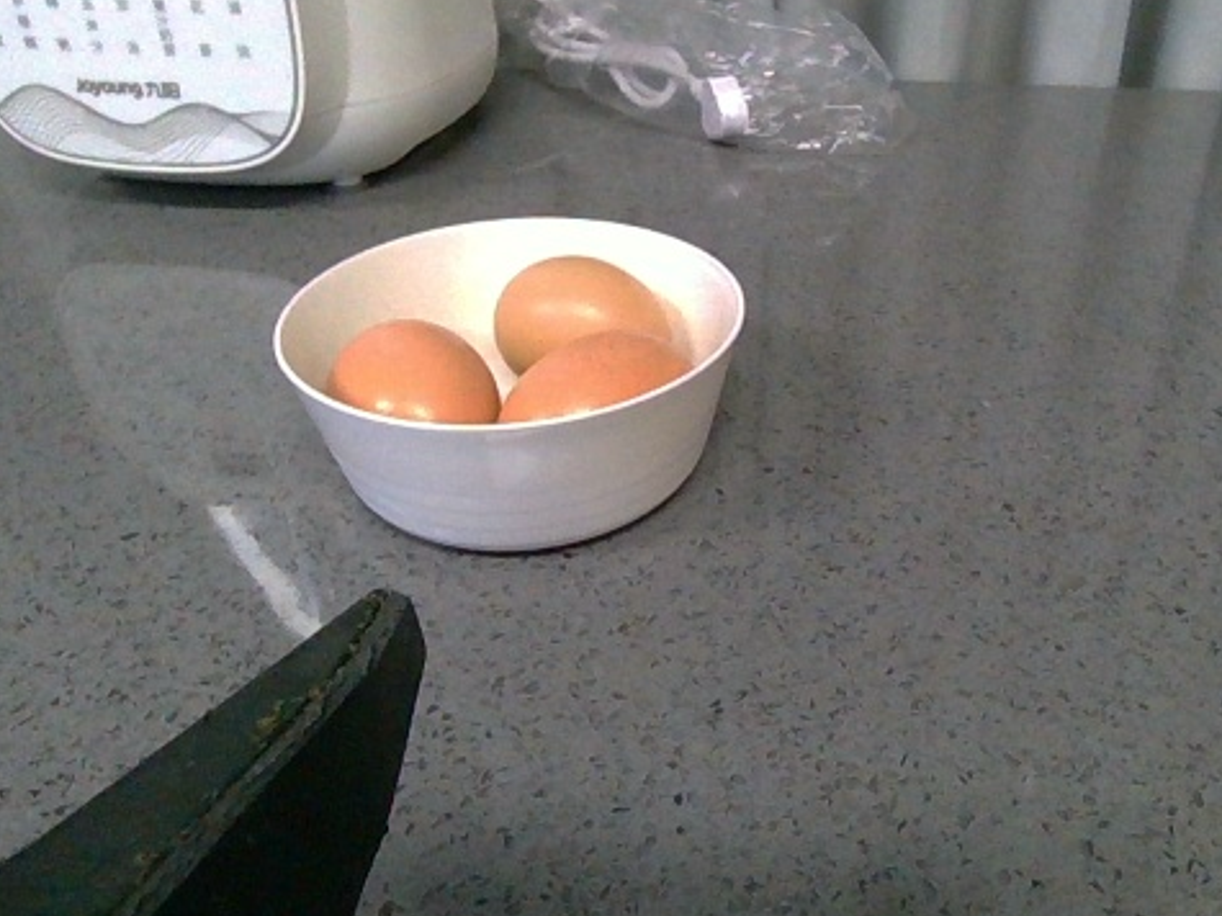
Is the width of the white bowl at pixel <554, 482> above 8 centimeters? Answer yes or no. -> yes
Depth reading at the white bowl at pixel <554, 482> (cm)? Tell me briefly. -> Estimated at 23.3 centimeters.
